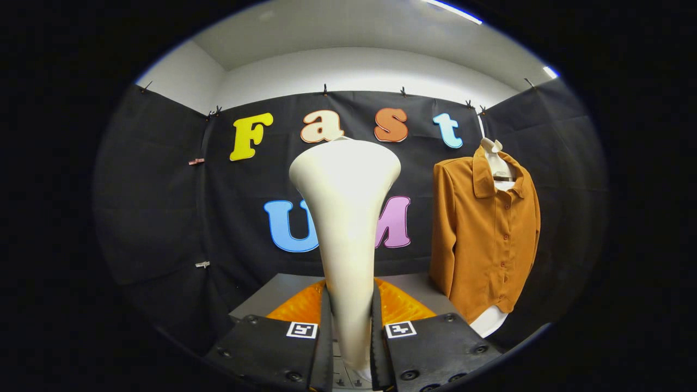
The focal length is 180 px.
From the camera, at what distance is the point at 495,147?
0.378m

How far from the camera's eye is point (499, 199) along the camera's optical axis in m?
0.364

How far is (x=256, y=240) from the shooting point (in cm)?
85.1

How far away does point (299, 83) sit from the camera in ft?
2.930

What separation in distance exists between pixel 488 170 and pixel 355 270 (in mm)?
454

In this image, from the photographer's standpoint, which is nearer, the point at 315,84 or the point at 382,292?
the point at 382,292

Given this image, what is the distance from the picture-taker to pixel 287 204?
866 millimetres

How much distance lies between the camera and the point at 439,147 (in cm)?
95.5

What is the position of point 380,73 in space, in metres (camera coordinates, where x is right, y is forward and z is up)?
(0.201, 0.945, 1.075)

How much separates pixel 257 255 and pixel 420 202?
958 mm

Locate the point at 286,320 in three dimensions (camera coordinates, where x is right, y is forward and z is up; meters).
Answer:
(-0.036, 0.071, -0.073)

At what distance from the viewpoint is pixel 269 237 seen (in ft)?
2.819

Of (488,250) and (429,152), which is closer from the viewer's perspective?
(488,250)

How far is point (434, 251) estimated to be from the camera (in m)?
0.449

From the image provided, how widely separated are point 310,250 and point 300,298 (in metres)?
0.827

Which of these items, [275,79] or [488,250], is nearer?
[488,250]

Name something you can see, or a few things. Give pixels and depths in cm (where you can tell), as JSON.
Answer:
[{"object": "orange textured mat", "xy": [400, 305], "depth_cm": 9.0}, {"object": "cream garment steamer", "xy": [347, 218]}, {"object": "grey table", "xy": [272, 294], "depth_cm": 42.1}, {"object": "white hanger form", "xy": [498, 163]}, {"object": "brown button-up shirt", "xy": [484, 239], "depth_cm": 36.7}]

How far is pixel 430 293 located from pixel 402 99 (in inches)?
47.01
